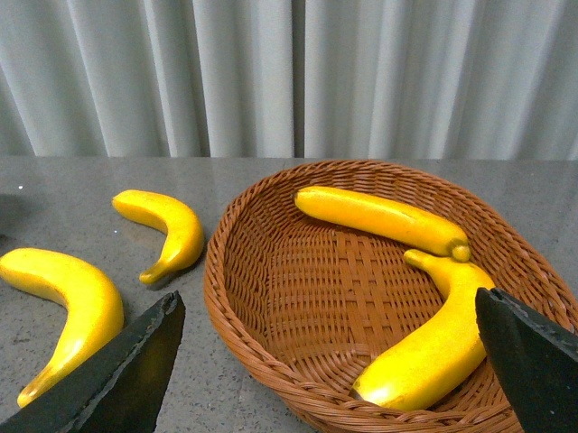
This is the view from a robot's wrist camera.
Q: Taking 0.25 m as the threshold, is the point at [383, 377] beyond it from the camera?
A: No
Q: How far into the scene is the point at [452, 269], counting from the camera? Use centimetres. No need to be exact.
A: About 30 cm
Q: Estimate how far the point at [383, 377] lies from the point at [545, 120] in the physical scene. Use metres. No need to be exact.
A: About 0.64 m
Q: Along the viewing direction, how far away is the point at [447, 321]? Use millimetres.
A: About 234 mm
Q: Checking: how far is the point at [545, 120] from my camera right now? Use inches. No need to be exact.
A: About 25 in
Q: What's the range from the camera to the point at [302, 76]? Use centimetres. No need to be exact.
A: About 61 cm
